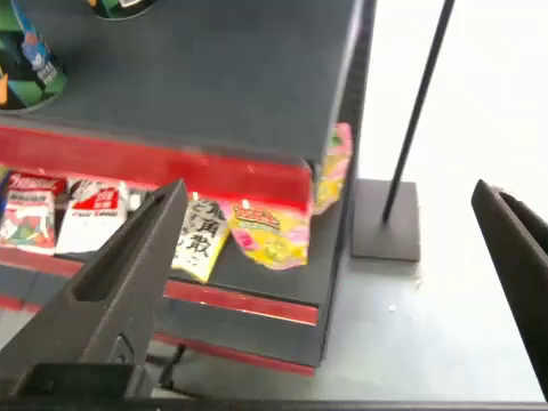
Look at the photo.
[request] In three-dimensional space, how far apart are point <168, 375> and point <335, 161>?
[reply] About 80.7 centimetres.
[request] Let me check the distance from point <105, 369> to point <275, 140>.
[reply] About 22.8 centimetres.
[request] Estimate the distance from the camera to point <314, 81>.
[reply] About 30.9 centimetres.
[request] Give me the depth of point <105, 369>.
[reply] About 6.7 centimetres.
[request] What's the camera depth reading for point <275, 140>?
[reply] About 27.9 centimetres.
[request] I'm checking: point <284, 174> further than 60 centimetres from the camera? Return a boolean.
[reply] False
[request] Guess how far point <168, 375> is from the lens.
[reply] About 105.6 centimetres.
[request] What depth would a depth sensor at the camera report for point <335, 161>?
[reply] About 59.7 centimetres.
